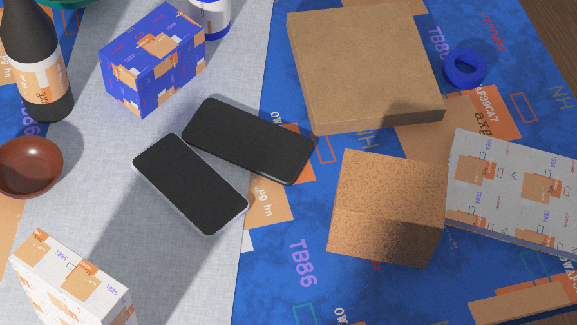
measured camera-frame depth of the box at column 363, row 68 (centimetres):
105.6
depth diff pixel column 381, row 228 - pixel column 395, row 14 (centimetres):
-23.9
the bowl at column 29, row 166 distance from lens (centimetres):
97.2
